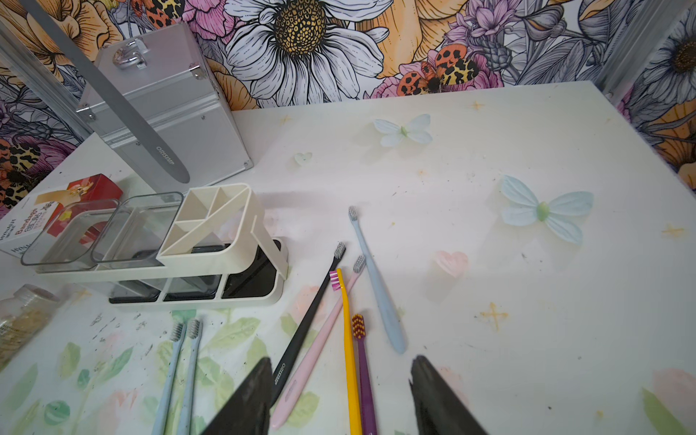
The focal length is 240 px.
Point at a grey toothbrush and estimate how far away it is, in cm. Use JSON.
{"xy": [390, 319], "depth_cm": 26.0}
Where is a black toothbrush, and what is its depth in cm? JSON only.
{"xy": [284, 367], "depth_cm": 24.8}
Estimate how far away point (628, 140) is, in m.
0.361
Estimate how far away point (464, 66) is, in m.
0.480
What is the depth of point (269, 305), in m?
0.292
